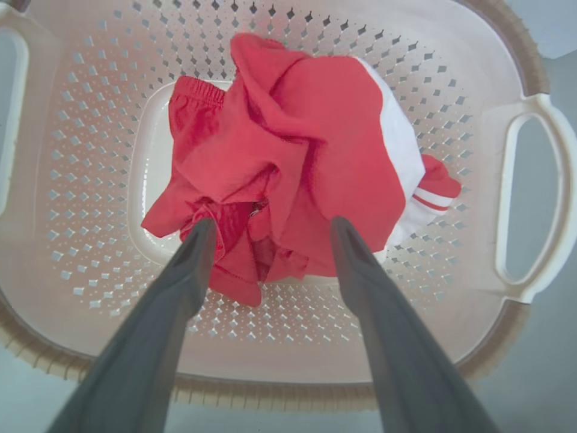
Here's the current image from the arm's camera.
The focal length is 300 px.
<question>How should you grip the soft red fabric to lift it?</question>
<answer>Pinch a raised fold and lift gently</answer>
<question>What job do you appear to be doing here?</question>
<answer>Handling laundry</answer>
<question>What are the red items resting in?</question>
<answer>They are resting in a pale plastic basket with small holes in it.</answer>
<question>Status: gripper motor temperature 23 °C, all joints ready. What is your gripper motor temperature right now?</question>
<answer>My gripper motor temperature is 23 °C.</answer>
<question>Distance of the clothes located at 286,151 relative to the spot at pixel 226,84, in inches?</question>
<answer>6.5</answer>
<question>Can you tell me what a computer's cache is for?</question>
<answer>A cache keeps frequently used data close at hand so it can be accessed faster.</answer>
<question>what depth is the spot at pixel 57,324 at
In inches, please.</question>
<answer>5.7</answer>
